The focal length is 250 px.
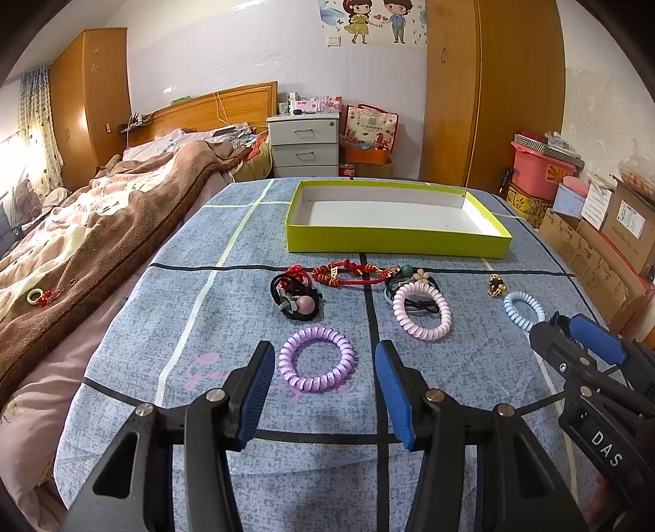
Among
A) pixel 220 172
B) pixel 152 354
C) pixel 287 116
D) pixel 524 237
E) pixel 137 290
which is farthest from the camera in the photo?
pixel 287 116

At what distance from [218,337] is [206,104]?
6.393 feet

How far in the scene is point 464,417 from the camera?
6.3 cm

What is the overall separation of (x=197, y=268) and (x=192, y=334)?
92 millimetres

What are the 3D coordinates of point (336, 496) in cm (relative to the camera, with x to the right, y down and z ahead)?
(0.7, 11.6, 10.0)

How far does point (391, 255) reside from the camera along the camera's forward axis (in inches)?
10.47

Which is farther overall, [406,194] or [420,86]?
[420,86]

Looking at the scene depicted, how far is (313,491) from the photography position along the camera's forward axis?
102 mm

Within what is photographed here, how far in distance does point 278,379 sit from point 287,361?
0.014 m

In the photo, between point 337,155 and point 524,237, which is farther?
point 337,155

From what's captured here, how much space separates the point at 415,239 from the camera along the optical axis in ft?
0.830

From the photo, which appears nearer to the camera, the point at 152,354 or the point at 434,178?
the point at 152,354

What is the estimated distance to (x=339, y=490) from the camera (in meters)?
0.102

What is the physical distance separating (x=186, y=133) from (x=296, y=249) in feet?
6.037

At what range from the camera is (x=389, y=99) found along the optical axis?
4.495 ft

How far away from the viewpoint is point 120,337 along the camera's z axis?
177 millimetres

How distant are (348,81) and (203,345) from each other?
1.835 meters

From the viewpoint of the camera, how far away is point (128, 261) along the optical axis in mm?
424

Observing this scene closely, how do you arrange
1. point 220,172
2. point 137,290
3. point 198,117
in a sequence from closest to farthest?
point 137,290, point 220,172, point 198,117

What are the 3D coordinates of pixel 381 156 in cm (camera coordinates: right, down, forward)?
(37.7, -81.8, 147.8)

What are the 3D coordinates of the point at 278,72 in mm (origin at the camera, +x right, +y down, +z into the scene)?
(-313, -1466, 1288)

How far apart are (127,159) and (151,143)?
0.227 m

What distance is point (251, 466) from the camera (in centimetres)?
11.1
